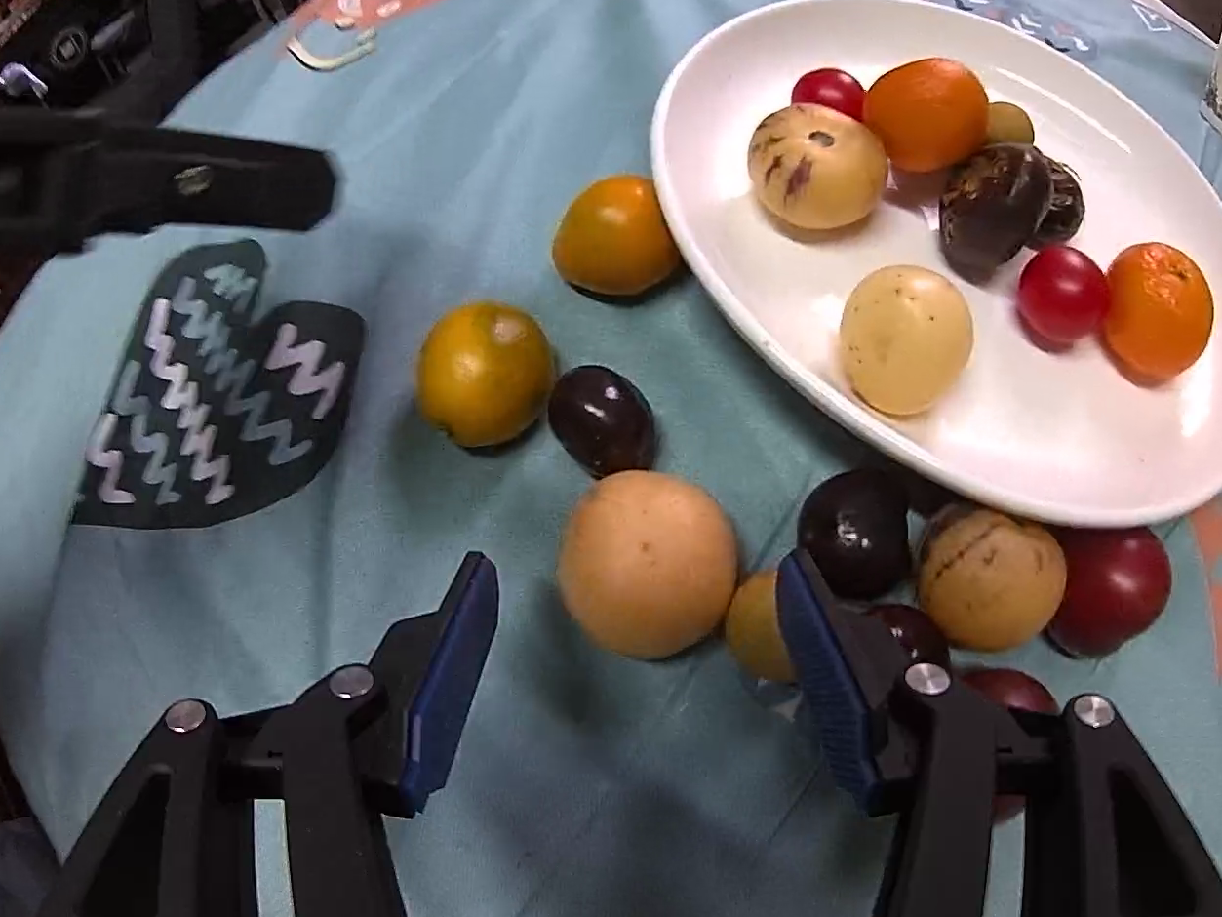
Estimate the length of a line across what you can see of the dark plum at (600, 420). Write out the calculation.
True size ≈ 2.7 cm
Edge pixels: (550, 430), (652, 410)
Size in the image = √((652 - 550)² + (430 - 410)²) = 104 px
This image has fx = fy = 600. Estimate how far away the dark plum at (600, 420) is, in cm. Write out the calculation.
Depth = focal length × true size / size in the image = 600 × 2.7 / 104 = 15.6 cm
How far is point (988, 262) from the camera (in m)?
0.163
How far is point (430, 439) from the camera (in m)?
0.174
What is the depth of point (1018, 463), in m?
0.146
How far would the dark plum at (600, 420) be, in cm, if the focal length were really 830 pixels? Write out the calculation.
Depth = focal length × true size / size in the image = 830 × 2.7 / 104 = 21.5 cm
